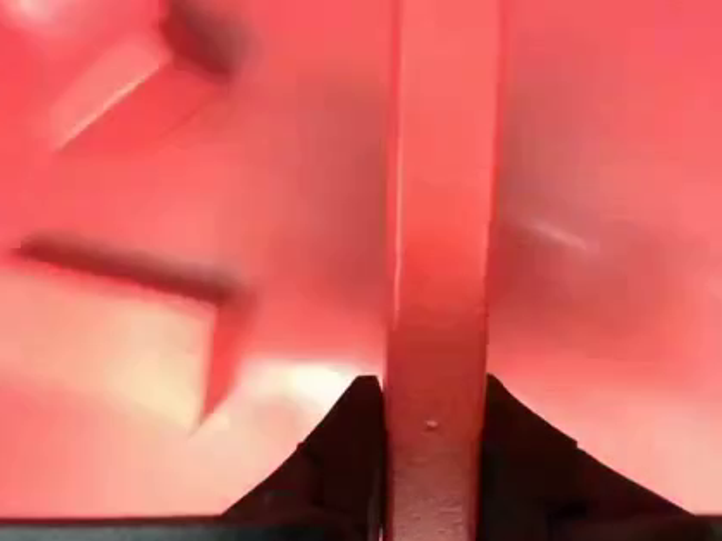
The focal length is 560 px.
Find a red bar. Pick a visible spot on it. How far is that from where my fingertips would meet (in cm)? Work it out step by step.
Where the fingertips would meet: pixel (428, 407), depth ≈ 10.9 cm
Red bar: pixel (450, 33), depth ≈ 7.0 cm
Ahead = object depth - fingertip depth = 7.0 - 10.9 = -3.9 cm
Right of the fingertips ≈ -0.1 cm
Down from the fingertips ≈ -5.3 cm
Total distance = √(ahead² + right² + down²) = √((-3.9)² + (-0.1)² + (-5.3)²) = 6.6 cm
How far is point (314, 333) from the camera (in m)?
0.14
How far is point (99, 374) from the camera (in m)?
0.14
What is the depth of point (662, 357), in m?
0.14
